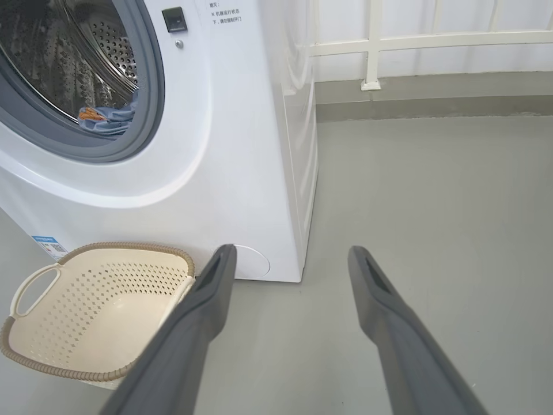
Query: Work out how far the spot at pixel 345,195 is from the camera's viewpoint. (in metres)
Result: 0.727 m
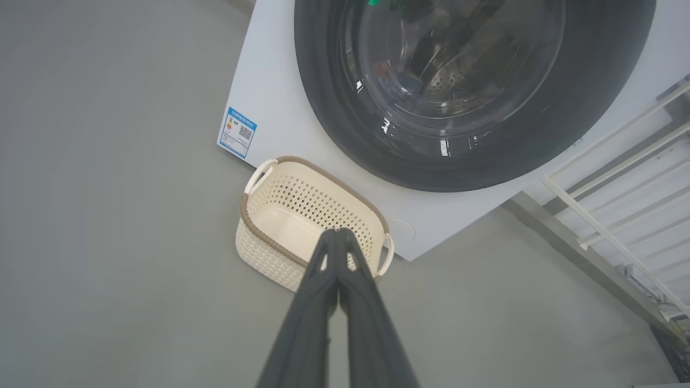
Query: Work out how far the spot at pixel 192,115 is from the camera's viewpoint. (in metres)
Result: 0.641 m
